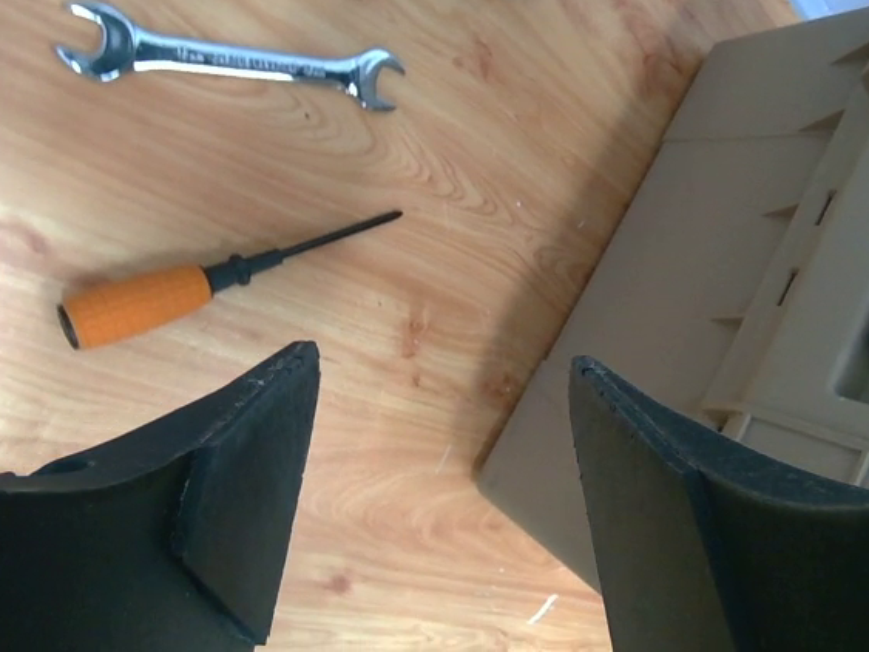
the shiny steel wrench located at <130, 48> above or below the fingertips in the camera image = Above.
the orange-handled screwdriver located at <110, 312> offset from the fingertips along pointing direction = 3 inches.
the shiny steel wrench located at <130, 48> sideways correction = Left by 6 inches.
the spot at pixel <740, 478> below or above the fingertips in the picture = Below.
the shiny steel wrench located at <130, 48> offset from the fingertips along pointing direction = 7 inches.
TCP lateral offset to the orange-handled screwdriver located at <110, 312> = Left by 6 inches.
